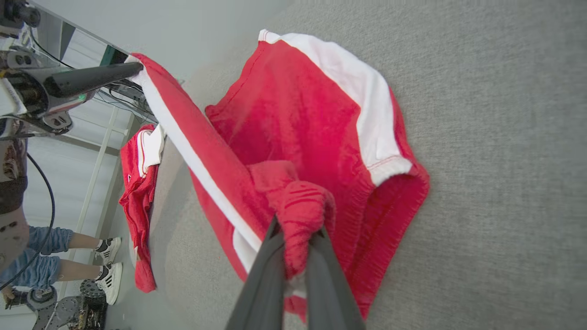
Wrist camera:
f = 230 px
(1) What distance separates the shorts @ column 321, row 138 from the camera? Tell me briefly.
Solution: It's roughly 0.181 m from the lens.
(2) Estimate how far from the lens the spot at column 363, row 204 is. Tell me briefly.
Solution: 0.147 m.
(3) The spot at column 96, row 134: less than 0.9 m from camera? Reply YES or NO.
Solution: NO
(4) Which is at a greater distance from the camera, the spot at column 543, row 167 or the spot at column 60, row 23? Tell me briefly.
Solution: Looks like the spot at column 60, row 23.
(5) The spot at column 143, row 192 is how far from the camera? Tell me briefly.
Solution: 0.451 m, roughly.
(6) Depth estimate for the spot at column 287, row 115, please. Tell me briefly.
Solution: 0.205 m or so.
